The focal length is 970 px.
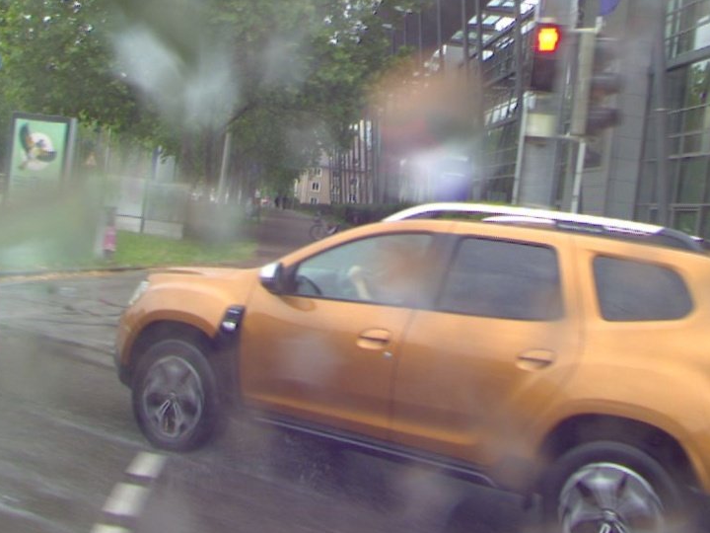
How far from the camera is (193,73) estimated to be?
3341cm

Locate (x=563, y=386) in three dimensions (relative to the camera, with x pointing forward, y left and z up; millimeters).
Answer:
(4739, -1004, -554)

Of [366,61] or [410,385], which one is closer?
[410,385]

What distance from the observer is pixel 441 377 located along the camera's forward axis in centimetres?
502

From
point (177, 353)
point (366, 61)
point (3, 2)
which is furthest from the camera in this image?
point (366, 61)

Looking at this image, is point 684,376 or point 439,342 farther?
point 439,342

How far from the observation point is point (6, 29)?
29.8 metres

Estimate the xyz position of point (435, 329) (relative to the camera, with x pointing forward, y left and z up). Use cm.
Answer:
(510, -42, -31)

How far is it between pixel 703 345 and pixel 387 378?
1.57m

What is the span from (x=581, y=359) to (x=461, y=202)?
2037 cm

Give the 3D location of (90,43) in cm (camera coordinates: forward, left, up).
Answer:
(3007, 832, 671)

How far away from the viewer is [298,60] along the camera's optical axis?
29.9m

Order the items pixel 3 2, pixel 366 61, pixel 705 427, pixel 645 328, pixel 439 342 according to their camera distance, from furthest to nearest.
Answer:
pixel 366 61, pixel 3 2, pixel 439 342, pixel 645 328, pixel 705 427

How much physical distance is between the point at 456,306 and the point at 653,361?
100cm

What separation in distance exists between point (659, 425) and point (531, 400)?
618mm

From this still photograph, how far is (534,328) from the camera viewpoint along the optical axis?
4.94m

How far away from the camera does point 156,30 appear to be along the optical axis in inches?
1297

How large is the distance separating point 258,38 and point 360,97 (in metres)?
4.76

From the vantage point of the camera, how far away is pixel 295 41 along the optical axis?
3078cm

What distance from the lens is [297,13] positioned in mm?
27633

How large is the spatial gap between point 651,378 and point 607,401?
0.22 meters

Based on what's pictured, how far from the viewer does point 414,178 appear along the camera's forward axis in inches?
2895

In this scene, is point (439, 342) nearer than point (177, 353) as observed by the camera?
Yes
